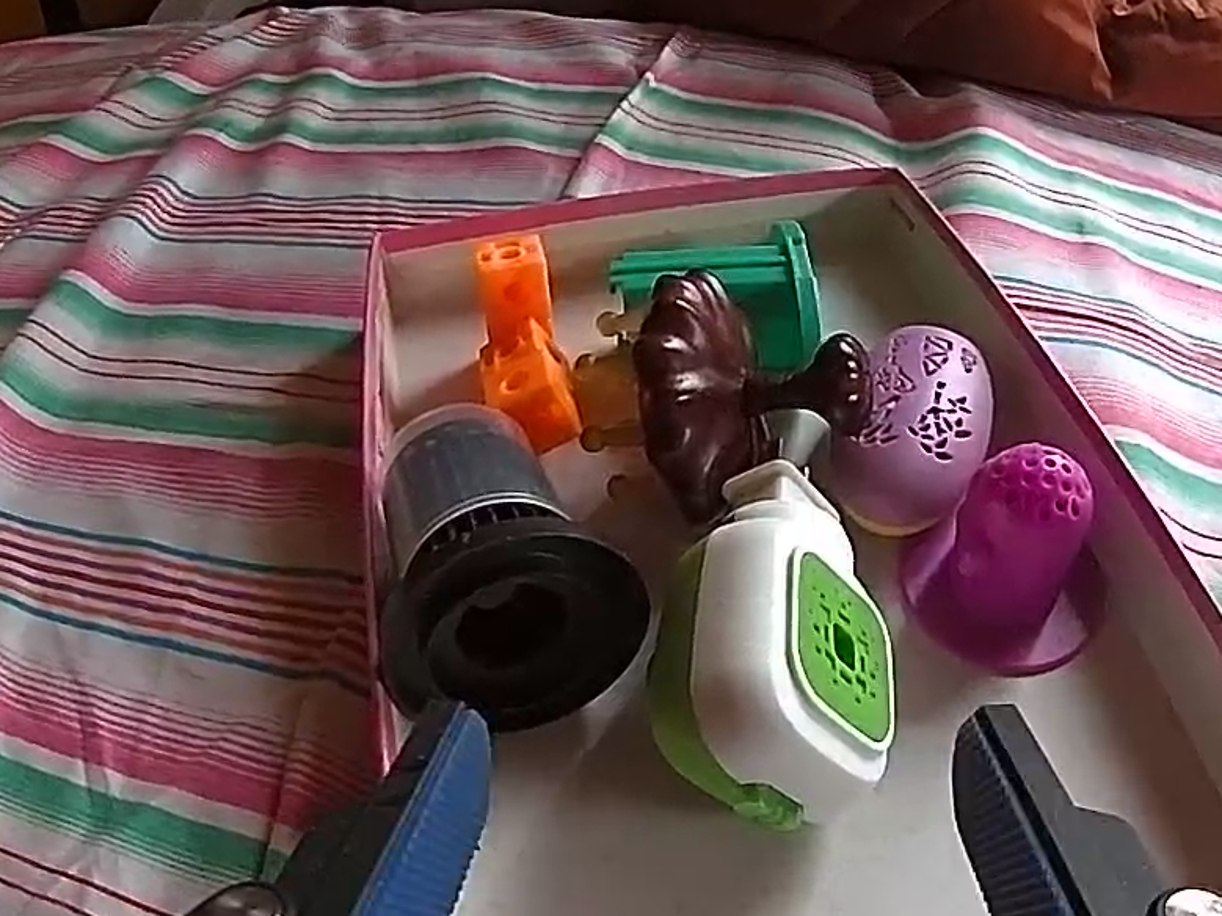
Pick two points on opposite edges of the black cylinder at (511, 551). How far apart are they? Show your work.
Real size ≈ 7.5 cm
Edge pixels: (503, 413), (522, 729)
Apparent size = √((522 − 503)² + (729 − 413)²) = 317 px
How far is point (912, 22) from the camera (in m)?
0.431
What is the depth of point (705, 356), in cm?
22.9
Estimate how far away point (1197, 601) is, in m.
0.213
